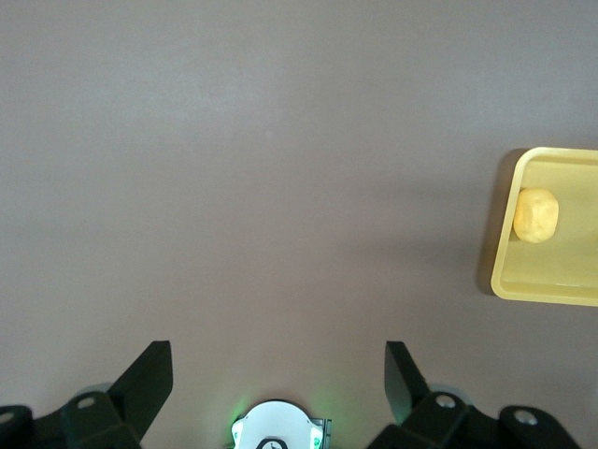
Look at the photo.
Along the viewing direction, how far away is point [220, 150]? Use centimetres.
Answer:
That's 61.9 cm.
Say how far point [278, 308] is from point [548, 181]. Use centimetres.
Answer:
Around 51.9 cm, point to point.
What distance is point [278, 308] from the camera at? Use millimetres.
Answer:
Roughly 683 mm.
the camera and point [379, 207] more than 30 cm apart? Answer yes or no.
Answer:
yes
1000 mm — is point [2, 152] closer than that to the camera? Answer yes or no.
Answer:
yes
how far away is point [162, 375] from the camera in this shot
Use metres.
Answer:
Close to 0.142 m.
